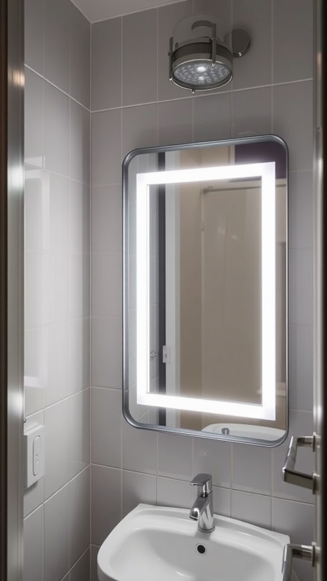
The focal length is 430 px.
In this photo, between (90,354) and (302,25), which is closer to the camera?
(302,25)

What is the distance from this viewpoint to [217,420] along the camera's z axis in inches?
51.0

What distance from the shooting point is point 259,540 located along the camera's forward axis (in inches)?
47.3

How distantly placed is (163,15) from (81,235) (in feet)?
2.45

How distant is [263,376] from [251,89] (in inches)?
33.3

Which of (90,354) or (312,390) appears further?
(90,354)

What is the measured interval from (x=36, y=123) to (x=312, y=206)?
2.64 feet

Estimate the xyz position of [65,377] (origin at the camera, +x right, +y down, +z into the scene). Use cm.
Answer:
(-31, 27, 133)

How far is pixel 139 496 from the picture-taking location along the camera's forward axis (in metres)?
1.40

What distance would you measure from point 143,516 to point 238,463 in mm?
344

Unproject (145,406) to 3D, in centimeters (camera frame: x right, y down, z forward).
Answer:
(-6, 38, 139)

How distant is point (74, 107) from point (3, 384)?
102 centimetres

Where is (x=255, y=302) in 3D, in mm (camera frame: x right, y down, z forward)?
(271, 36, 1257)

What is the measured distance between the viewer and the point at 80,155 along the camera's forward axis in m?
1.42

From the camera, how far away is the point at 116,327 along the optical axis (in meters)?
1.44

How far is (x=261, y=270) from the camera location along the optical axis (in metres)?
1.25

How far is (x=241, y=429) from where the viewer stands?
1.27 metres

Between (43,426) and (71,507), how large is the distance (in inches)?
13.8

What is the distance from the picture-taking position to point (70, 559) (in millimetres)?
1354

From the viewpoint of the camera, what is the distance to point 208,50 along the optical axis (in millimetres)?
1153
